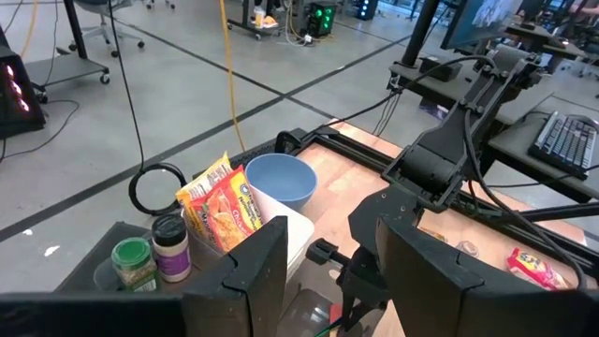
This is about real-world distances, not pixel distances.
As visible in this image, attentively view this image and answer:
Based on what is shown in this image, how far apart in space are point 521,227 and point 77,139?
2.374 metres

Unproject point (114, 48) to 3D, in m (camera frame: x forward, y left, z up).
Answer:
(3.150, 1.964, 1.294)

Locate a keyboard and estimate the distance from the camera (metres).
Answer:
(566, 141), 0.944 metres

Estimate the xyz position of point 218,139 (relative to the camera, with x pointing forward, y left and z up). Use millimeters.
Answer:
(2236, 614, 233)

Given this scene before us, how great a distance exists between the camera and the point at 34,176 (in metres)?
1.670

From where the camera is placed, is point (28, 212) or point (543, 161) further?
point (28, 212)

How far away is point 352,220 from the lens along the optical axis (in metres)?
0.322

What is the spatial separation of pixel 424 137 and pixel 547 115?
1112 millimetres

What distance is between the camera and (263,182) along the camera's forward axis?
65.4 centimetres

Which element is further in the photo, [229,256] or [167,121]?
[167,121]

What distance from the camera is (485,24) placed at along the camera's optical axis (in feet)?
3.496

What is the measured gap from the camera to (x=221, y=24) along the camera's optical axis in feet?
14.387

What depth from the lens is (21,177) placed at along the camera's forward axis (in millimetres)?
1648

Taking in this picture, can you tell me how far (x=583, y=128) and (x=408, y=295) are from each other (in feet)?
4.563

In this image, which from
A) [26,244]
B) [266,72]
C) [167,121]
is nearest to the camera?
[26,244]

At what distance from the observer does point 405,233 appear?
88 millimetres

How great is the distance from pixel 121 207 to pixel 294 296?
146.2cm

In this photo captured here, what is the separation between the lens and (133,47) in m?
3.271
